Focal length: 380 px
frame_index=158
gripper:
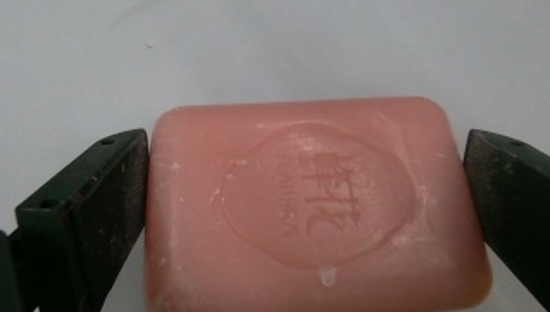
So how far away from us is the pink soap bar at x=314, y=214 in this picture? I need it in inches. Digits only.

3.2

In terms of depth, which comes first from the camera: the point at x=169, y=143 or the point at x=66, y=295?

point at x=66, y=295

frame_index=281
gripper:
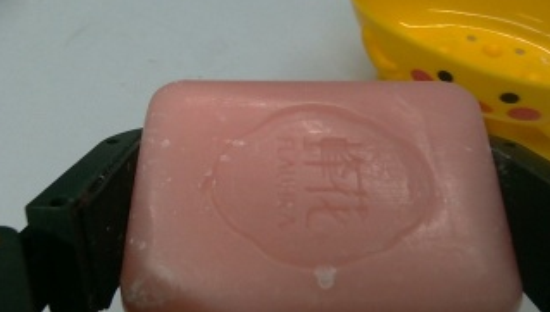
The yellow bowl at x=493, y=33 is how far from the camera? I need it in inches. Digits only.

6.5

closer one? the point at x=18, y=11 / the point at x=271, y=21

point at x=271, y=21

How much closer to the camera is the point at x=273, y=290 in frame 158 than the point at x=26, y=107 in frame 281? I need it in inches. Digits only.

5.7

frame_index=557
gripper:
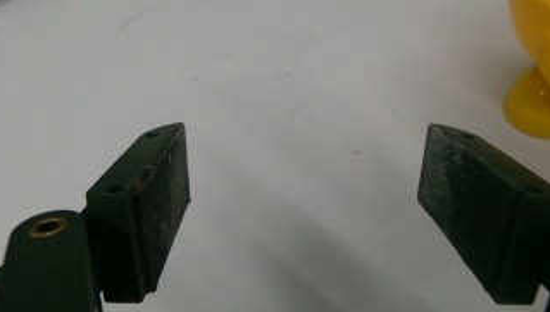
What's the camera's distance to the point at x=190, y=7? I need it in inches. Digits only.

8.6

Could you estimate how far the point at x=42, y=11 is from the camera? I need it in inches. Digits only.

9.2

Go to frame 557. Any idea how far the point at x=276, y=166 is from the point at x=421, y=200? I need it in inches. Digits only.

2.6

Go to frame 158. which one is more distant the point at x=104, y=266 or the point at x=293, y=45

point at x=293, y=45

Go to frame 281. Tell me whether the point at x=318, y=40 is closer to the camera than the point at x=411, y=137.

nope

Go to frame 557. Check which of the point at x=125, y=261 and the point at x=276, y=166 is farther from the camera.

point at x=276, y=166

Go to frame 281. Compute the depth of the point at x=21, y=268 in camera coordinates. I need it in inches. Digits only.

2.2

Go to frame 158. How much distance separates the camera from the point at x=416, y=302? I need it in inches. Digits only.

3.1

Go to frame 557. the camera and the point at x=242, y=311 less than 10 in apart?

yep

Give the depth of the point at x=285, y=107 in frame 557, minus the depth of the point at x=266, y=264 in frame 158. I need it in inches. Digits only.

3.7

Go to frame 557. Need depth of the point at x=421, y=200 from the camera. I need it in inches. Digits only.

4.2

